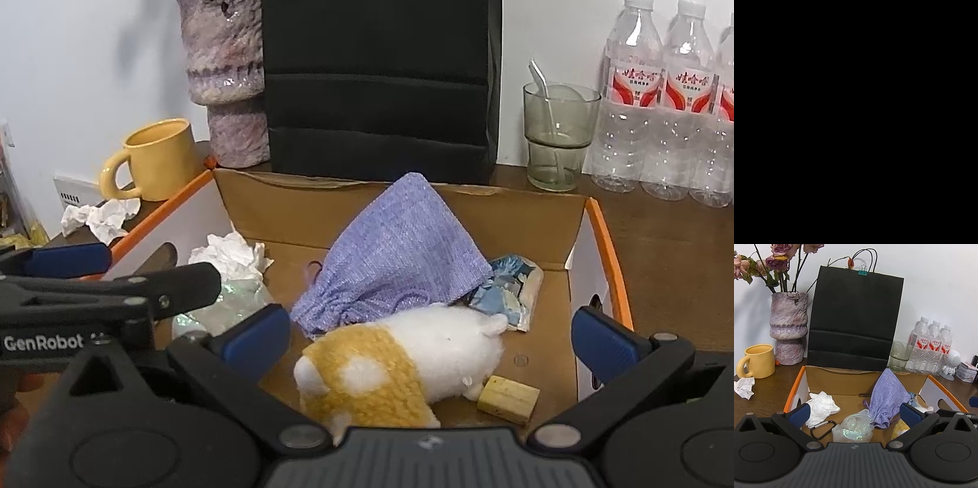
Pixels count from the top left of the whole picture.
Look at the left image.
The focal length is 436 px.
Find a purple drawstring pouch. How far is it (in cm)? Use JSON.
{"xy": [396, 258], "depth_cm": 28.7}
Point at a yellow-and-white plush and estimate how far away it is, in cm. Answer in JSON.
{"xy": [396, 361], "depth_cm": 20.3}
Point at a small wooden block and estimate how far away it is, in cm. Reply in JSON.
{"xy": [508, 398], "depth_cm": 22.8}
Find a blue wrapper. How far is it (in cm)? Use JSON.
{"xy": [510, 287], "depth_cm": 30.0}
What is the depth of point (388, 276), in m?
0.281
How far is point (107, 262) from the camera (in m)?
0.207
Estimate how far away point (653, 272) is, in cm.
34.4
